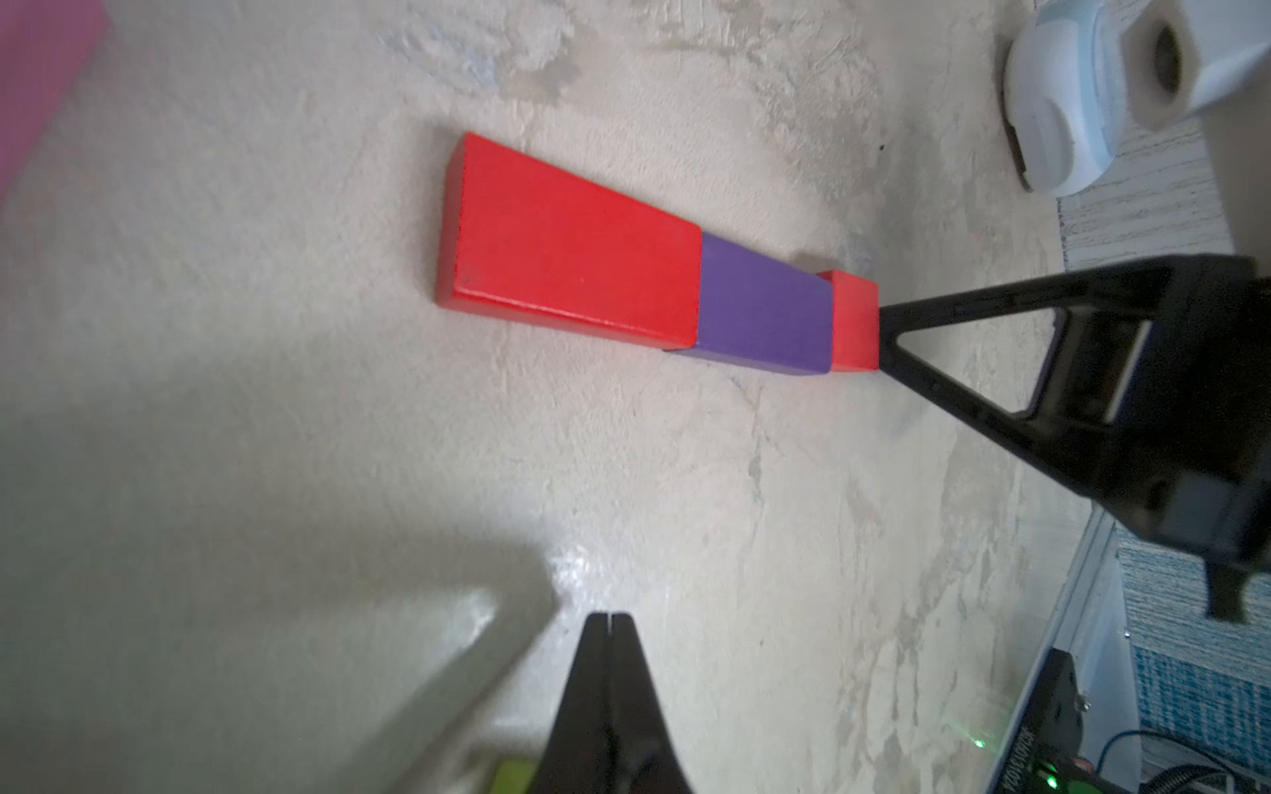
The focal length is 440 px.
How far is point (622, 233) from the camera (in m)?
0.101
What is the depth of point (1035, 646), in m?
0.306
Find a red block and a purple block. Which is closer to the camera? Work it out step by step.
Red block: pixel (558, 255), depth ≈ 9.2 cm
Purple block: pixel (765, 321), depth ≈ 12.7 cm
Compare the depths: 9.2 < 12.7
Answer: red block
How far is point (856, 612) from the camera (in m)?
0.179
